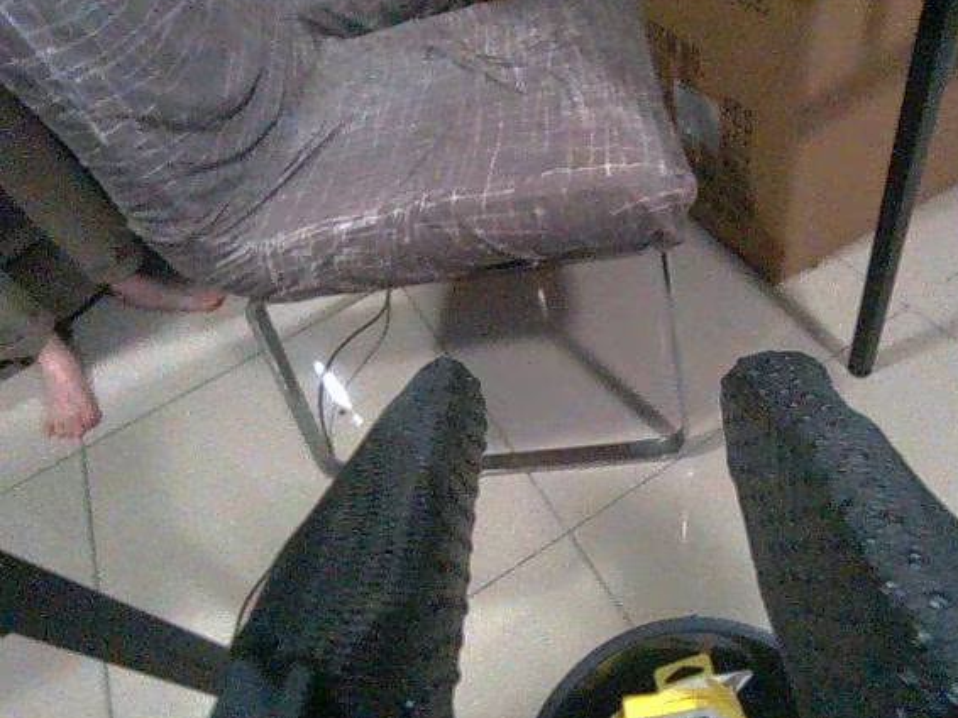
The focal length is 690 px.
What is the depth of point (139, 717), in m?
0.745
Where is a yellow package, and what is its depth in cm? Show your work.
Position in the image: (694, 708)
Endpoints: (625, 698), (737, 698)
Size in pixels = 737 - 625 = 112 px
True size ≈ 8.1 cm
Distance = focal length × true size / size in pixels = 690 × 8.1 / 112 = 49.9 cm
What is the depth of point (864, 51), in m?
0.717
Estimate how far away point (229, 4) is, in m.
0.670
